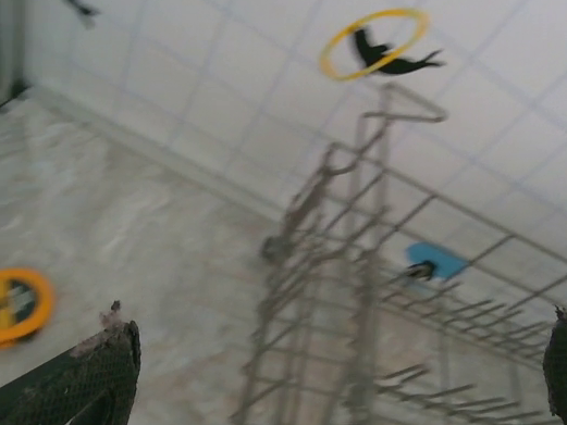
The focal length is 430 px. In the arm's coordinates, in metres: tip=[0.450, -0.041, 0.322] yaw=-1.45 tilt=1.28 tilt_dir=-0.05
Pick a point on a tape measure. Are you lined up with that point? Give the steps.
Tape measure: pixel (23, 299)
Where the gripper would land if lowered vertically: below the image
Gap right in the image ≈ -0.118 m
Gap up in the image ≈ 0.126 m
Image right, in the arm's axes = (cos(yaw), sin(yaw)) = (cos(-1.45), sin(-1.45)) = (0.121, -0.993)
Image up, in the arm's axes = (-sin(yaw), cos(yaw)) = (0.993, 0.121)
Move = gap right × image right + gap up × image up = -0.118 × (0.121, -0.993) + 0.126 × (0.993, 0.121) = (0.111, 0.132) m
Goal = tip + move = (0.450, -0.041) + (0.111, 0.132) = (0.561, 0.091) m
Distance to move = √(0.111² + 0.132²) = 0.172 m
Lined up (within 0.02 m)? 0.172 ≥ 0.02, so no
